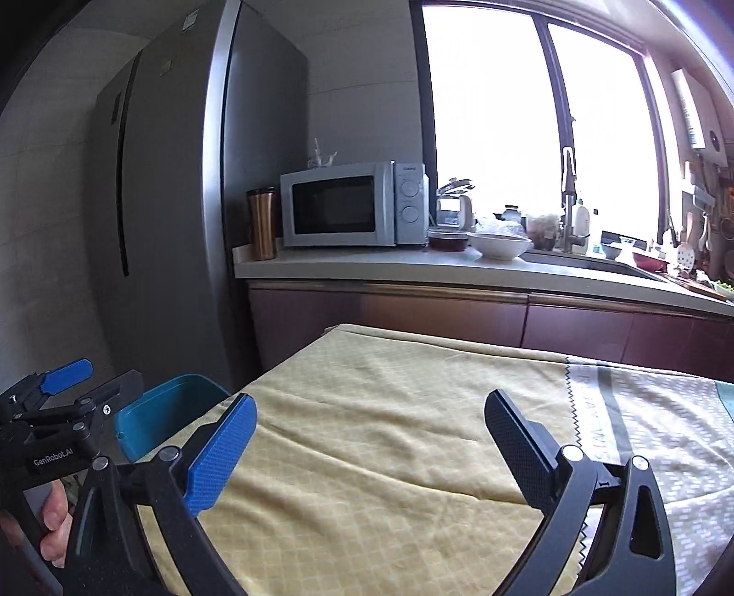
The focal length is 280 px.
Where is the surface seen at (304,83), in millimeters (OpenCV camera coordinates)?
(-289, -1048, 912)

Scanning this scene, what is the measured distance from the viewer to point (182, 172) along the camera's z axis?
1.798 feet

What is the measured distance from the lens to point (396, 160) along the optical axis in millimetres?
1022

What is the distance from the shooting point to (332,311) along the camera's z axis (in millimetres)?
686

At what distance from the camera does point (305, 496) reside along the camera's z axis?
18.2 cm

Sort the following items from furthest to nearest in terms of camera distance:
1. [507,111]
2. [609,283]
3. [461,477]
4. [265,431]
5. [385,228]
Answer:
1. [507,111]
2. [385,228]
3. [609,283]
4. [265,431]
5. [461,477]

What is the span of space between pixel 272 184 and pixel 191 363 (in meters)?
0.658

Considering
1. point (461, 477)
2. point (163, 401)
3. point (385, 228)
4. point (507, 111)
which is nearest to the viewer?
point (461, 477)

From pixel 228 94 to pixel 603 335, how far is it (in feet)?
3.934

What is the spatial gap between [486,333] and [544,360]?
272mm

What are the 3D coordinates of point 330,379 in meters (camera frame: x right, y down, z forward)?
(-0.048, 0.076, 0.339)

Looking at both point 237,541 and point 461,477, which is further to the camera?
point 461,477

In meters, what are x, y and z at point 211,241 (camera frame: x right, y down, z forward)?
(-0.405, -0.195, 0.623)

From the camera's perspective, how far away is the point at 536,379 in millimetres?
313

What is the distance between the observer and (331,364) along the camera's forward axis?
37.1 cm

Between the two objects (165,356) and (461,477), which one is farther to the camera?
(165,356)

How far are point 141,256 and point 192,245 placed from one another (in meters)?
0.287

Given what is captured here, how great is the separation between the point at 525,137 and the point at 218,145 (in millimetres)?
1224

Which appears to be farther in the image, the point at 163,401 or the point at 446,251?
the point at 446,251

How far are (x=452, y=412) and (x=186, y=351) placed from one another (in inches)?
32.41

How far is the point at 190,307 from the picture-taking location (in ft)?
2.247

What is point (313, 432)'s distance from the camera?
253mm

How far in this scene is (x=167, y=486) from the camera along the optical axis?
0.163 feet
